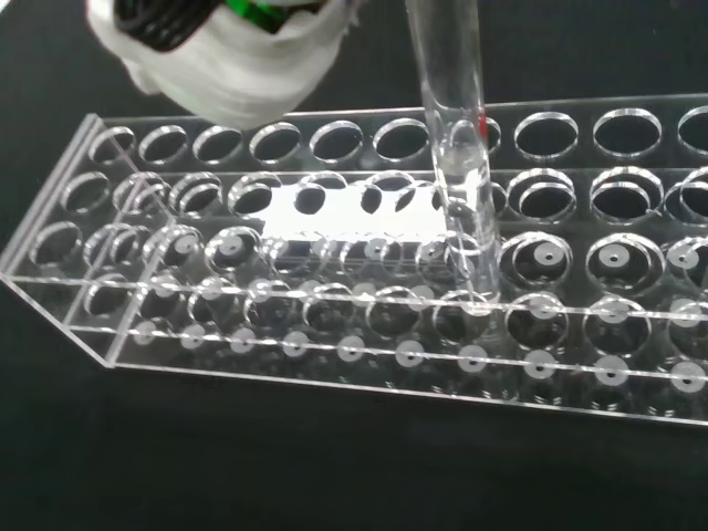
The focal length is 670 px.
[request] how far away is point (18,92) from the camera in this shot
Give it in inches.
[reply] Maybe 17.0 in.
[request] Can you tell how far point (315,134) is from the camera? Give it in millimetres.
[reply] It's 244 mm away.
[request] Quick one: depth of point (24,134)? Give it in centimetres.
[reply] Roughly 40.3 cm.
